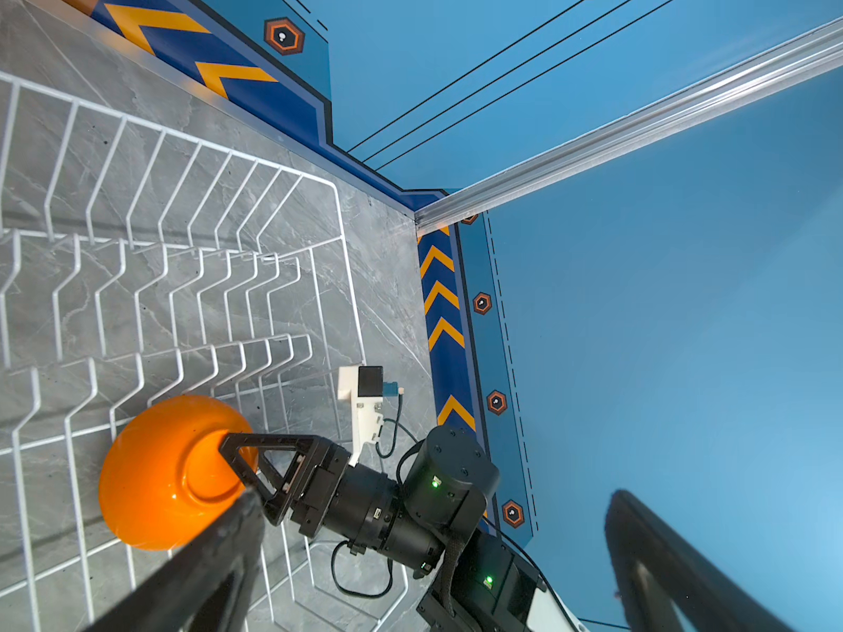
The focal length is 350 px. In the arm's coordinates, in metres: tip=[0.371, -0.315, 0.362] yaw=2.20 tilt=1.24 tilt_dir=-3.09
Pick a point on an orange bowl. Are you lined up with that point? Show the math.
Orange bowl: pixel (171, 483)
Spot straight below the gripper: (28, 502)
Gap right in the image ≈ 0.055 m
Gap up in the image ≈ 0.011 m
Image right, in the arm's axes = (cos(yaw), sin(yaw)) = (cos(2.20), sin(2.20)) = (-0.589, 0.808)
Image up, in the arm's axes = (-sin(yaw), cos(yaw)) = (-0.808, -0.589)
Move = gap right × image right + gap up × image up = 0.055 × (-0.589, 0.808) + 0.011 × (-0.808, -0.589) = (-0.041, 0.038) m
Target = tip + move = (0.371, -0.315) + (-0.041, 0.038) = (0.330, -0.277) m
Distance to move = √((-0.041)² + 0.038²) = 0.056 m
Lined up (within 0.02 m)? 0.056 ≥ 0.02, so no
